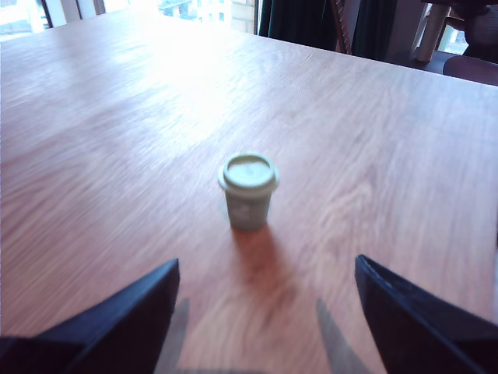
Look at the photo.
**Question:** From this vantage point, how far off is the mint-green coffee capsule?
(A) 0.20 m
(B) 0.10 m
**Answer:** A

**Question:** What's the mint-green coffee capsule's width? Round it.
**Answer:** 0.03 m

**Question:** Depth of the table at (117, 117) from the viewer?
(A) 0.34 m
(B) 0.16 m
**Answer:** A

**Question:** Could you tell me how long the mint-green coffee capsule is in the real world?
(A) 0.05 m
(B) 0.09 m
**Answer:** A

